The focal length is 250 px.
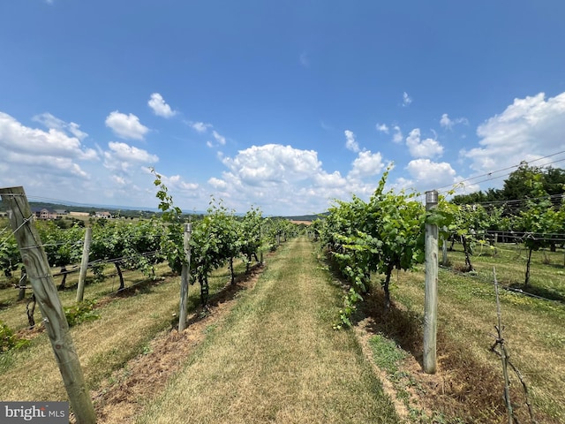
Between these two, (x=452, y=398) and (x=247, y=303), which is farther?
(x=247, y=303)

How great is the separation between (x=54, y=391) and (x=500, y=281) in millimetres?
14244

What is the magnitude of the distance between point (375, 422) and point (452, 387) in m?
1.36

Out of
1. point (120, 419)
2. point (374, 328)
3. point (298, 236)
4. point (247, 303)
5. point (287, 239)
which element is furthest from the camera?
point (298, 236)

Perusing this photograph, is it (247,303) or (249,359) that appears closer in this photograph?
(249,359)

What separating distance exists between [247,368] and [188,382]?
987 mm

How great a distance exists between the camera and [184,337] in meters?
5.84

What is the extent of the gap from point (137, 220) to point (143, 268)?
4044 millimetres

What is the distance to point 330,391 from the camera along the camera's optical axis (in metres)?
3.80

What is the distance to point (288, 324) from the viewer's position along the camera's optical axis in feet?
20.7

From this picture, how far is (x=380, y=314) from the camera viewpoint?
256 inches

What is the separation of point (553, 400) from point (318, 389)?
3202 millimetres

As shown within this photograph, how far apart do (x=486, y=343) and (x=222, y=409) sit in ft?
17.1

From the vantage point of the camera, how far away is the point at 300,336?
5629 millimetres

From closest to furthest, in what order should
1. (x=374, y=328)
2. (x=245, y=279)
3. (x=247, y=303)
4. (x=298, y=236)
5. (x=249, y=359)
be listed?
1. (x=249, y=359)
2. (x=374, y=328)
3. (x=247, y=303)
4. (x=245, y=279)
5. (x=298, y=236)

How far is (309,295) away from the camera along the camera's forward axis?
8688 millimetres

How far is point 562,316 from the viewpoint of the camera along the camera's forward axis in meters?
6.55

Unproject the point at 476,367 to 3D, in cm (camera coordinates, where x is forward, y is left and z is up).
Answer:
(397, -307, -245)

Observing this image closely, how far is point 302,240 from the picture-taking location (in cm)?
3862

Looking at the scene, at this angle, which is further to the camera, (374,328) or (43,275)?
(374,328)

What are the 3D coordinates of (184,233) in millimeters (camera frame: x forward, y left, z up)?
(6273, 2458, -540)

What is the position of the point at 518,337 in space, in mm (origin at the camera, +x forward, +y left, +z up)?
(5398, -5074, -2703)

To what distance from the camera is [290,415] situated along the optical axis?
338 cm
